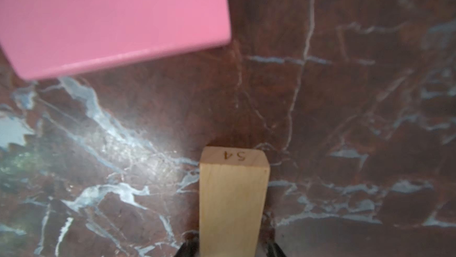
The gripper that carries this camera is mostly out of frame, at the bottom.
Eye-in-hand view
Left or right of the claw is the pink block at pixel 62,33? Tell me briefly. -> Left!
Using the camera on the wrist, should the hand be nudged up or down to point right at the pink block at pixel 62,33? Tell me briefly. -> Up, in its own frame.
